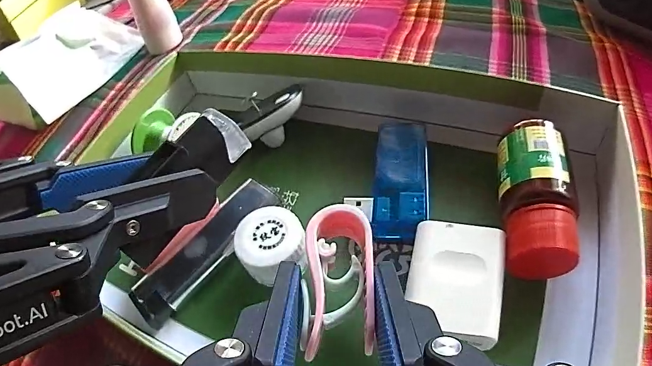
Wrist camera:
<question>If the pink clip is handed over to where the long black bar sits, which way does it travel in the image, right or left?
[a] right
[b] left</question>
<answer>b</answer>
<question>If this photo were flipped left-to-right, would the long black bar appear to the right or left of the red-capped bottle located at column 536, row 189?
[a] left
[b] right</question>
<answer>b</answer>
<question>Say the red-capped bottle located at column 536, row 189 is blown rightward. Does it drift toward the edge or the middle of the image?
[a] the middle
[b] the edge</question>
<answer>b</answer>
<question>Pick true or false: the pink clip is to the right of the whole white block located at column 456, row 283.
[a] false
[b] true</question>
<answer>a</answer>
